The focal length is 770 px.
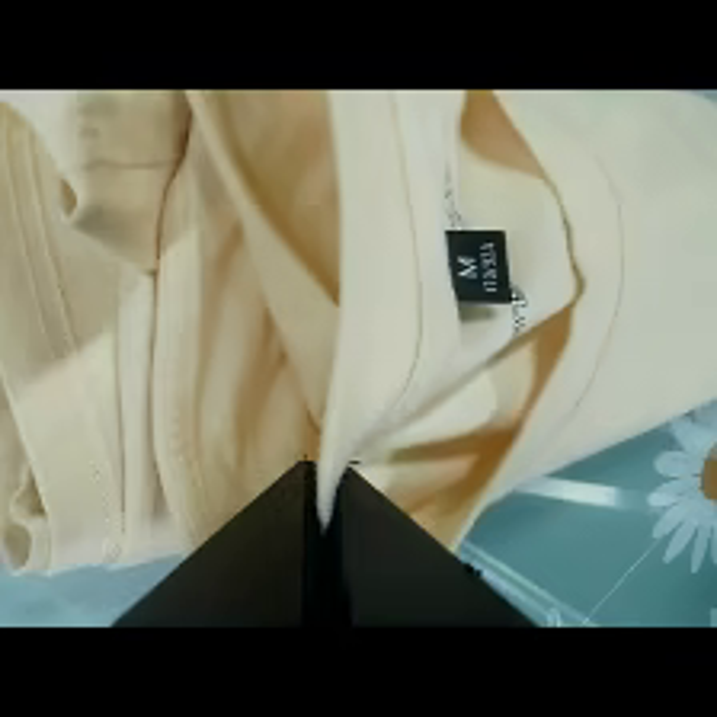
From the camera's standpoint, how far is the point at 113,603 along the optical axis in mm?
238

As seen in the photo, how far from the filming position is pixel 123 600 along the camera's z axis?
0.785ft

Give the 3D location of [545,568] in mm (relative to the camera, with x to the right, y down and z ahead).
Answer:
(96, 90, 350)

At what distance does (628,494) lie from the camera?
0.369 metres

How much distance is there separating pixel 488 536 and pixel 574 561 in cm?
6.1

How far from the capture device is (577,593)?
365 mm

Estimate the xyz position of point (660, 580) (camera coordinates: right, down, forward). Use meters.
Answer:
(0.170, 0.109, 0.400)

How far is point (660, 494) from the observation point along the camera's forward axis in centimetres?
38.2

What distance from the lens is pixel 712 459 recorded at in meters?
0.398

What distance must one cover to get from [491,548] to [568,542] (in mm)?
48

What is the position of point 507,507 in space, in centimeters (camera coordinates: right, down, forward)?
(7.4, 5.8, 32.8)

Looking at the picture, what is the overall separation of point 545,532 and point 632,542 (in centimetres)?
6.3

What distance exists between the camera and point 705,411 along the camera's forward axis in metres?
0.385

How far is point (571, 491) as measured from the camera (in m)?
0.347

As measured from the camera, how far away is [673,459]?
38.1cm
